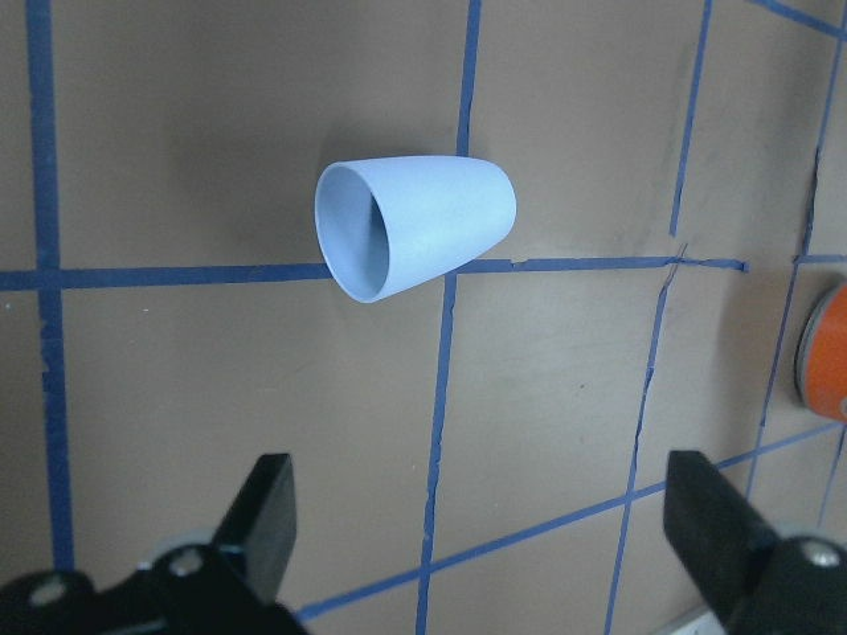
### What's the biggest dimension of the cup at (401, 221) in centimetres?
11.9

